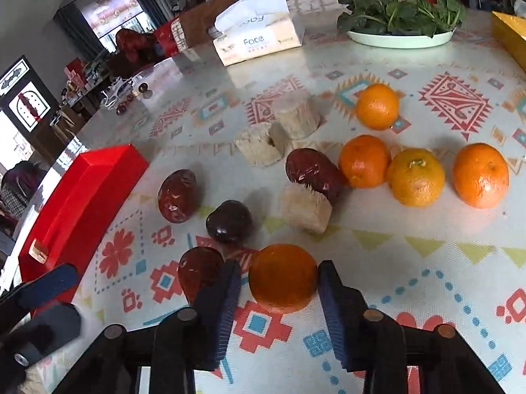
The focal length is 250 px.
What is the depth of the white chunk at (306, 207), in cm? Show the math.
True size ≈ 2.9 cm
Edges: (279, 199), (330, 215)
Size in the image = √((330 − 279)² + (215 − 199)²) = 53 px
Depth = focal length × true size / size in the image = 250 × 2.9 / 53 = 13.7 cm
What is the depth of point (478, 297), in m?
0.089
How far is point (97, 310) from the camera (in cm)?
16.9
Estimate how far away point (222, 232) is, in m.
0.147
